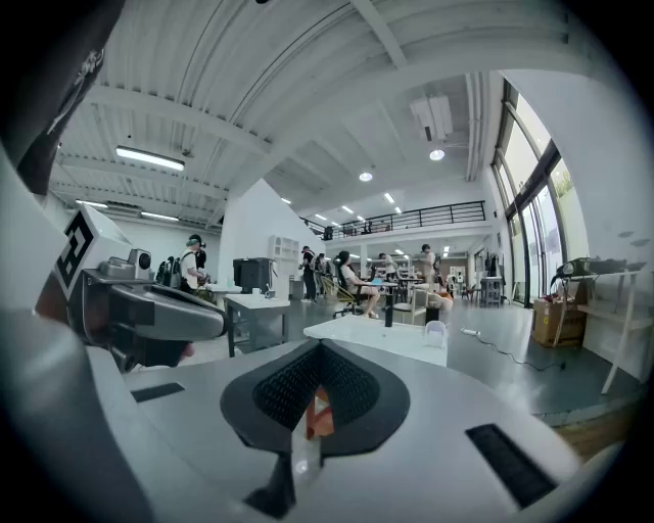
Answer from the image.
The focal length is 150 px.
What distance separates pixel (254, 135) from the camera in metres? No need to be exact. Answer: 1.7
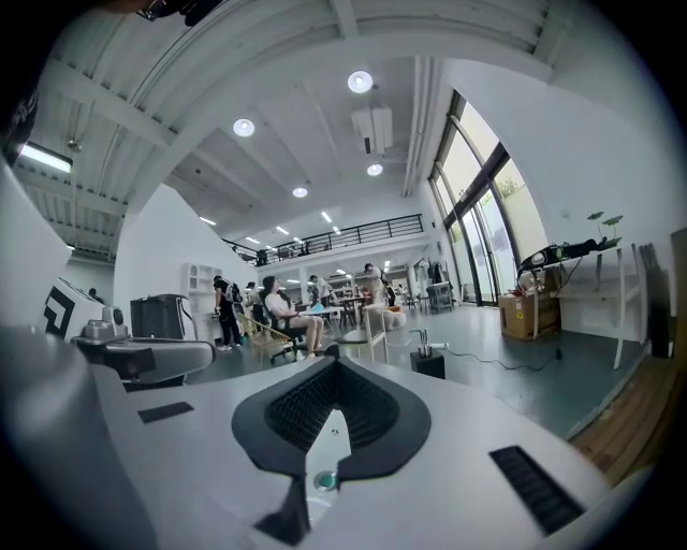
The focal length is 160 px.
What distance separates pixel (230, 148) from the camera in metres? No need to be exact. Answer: 3.8
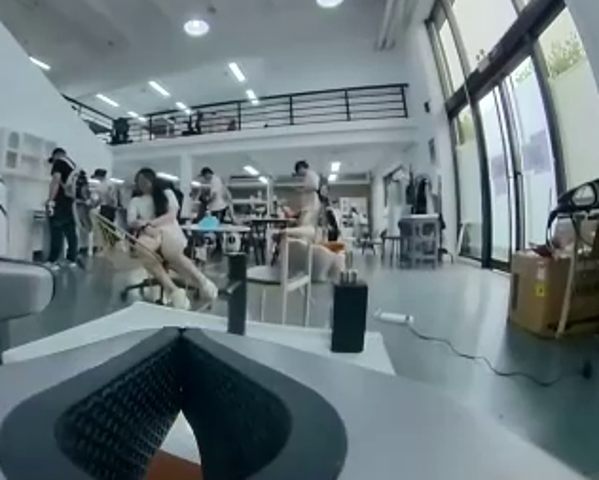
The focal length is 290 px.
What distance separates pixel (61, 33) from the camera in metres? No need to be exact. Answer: 4.4
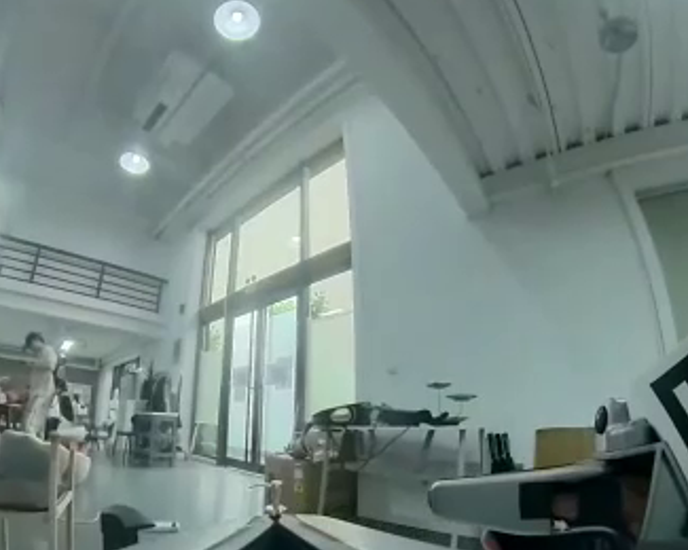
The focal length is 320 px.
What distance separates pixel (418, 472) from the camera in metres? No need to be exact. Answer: 2.1
